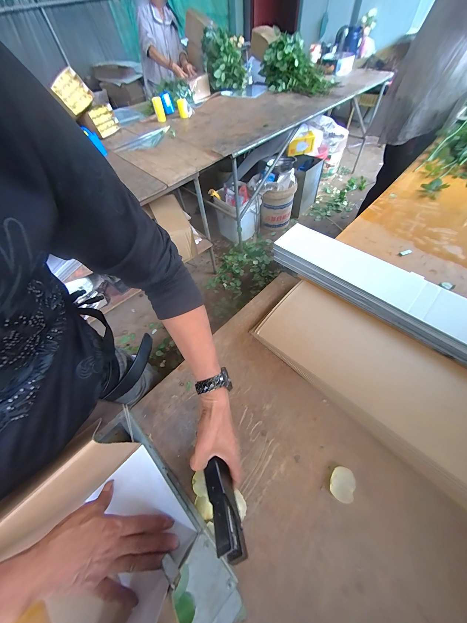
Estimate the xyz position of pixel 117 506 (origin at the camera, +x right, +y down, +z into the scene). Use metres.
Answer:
(-0.201, 0.335, 0.368)

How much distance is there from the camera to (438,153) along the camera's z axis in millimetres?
961

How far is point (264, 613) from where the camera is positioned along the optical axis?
1.025 feet

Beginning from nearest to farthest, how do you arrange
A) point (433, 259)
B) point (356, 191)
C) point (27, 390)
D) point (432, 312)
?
point (27, 390) < point (432, 312) < point (433, 259) < point (356, 191)

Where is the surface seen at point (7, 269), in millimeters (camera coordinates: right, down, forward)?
(-150, -28, 142)

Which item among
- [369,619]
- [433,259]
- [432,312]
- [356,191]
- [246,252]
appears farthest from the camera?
[356,191]

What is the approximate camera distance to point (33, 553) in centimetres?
26.4

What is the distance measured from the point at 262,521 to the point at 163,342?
1.11m

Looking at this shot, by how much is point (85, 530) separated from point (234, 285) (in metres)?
1.36

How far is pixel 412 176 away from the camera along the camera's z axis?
913 millimetres

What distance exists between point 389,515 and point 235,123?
1.75 metres

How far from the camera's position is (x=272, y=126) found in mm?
1197

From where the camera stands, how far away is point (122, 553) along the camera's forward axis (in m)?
0.31

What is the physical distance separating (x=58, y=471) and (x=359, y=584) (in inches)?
18.14

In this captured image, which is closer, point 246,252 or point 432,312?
point 432,312

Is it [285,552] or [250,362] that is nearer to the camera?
[285,552]

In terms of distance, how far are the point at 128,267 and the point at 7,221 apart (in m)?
0.13

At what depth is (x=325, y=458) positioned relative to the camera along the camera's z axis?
0.41 m

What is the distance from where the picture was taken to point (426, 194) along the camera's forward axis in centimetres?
83.7

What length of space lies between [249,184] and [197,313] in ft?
5.29

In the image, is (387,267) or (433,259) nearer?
(387,267)

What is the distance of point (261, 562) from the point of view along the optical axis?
1.122 ft

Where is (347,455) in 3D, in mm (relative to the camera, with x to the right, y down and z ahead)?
(213, 270, 399)
